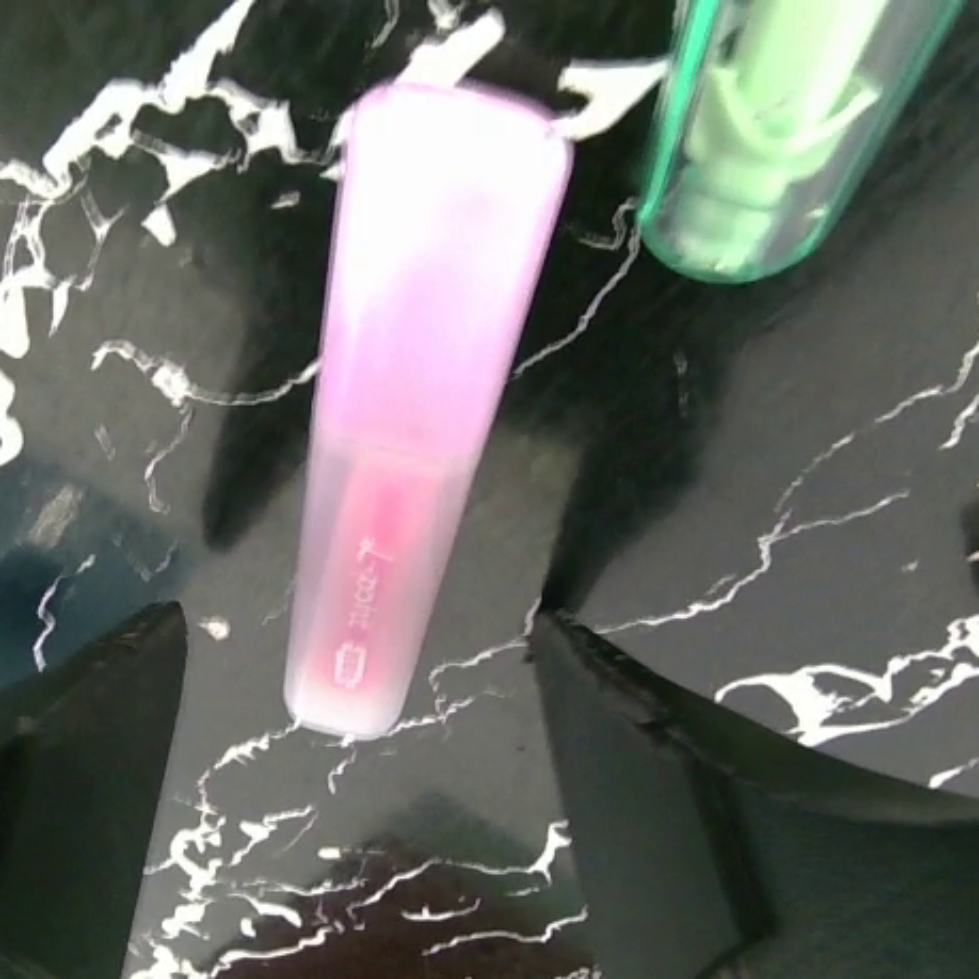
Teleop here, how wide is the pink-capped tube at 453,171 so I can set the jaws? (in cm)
approximately 2.3 centimeters
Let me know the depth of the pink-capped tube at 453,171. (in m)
approximately 0.085 meters
